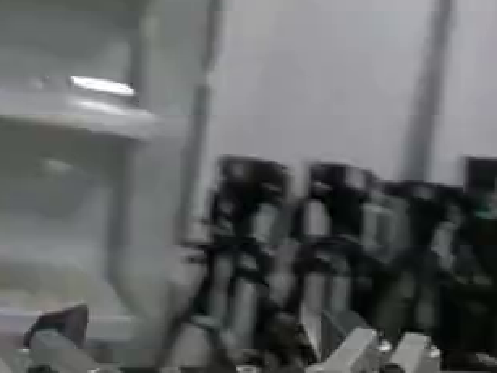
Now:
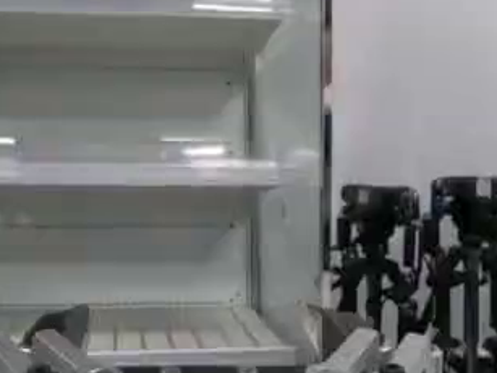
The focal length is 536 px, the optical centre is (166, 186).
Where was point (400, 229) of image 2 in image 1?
[268, 209]
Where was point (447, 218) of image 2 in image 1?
[317, 205]
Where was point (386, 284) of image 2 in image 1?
[250, 266]
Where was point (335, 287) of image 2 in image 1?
[196, 263]
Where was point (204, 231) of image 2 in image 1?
[67, 184]
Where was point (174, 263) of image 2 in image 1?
[27, 215]
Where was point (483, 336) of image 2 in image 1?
hidden
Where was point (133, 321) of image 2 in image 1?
out of view
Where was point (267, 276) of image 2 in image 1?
[127, 241]
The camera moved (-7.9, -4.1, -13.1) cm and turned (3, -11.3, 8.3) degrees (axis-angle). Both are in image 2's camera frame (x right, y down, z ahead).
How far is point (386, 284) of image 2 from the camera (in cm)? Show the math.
Match in image 1: (250, 266)
Lens distortion: small
Corrected for the turn = (250, 266) rotated by (-3, 11.3, -8.3) degrees = (378, 278)
Parallax in x = 378 - 386 = -8 px, too small to triangulate
Depth ≈ 120.0 cm
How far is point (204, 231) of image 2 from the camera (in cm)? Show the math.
Match in image 1: (67, 184)
Lens distortion: small
Corrected for the turn = (67, 184) rotated by (-3, 11.3, -8.3) degrees = (176, 218)
Parallax in x = 176 - 204 = -28 px
Pixels from centre = 176 - 166 = 10 px
Depth = (focal length * move right - pixels from centre * move ahead) / parallax = (536 * (-7.9) - 10 * (-13.1)) / (-28) = (-4234.4 - (-131)) / (-28) = -4103.4 / (-28) = 146.5 cm
